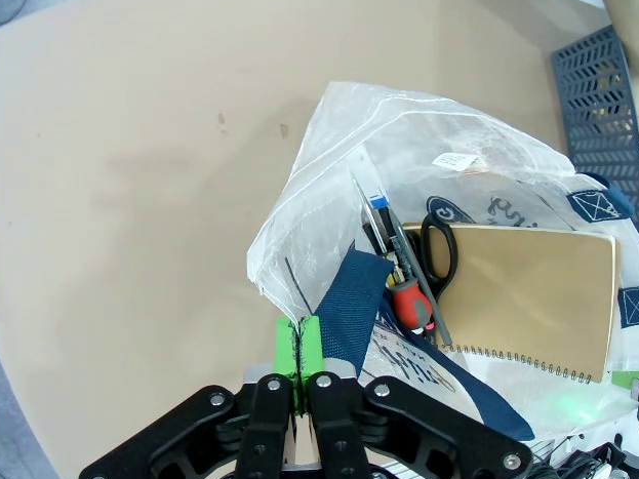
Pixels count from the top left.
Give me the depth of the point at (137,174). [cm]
31.3 centimeters, roughly.
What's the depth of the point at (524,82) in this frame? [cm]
Close to 37.4 centimeters.
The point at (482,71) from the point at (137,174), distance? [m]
They're about 0.378 meters apart.
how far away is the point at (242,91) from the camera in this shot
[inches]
The point at (242,91) sits about 12.6 inches away.
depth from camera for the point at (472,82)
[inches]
Looks like 14.2 inches.
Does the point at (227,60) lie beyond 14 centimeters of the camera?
Yes
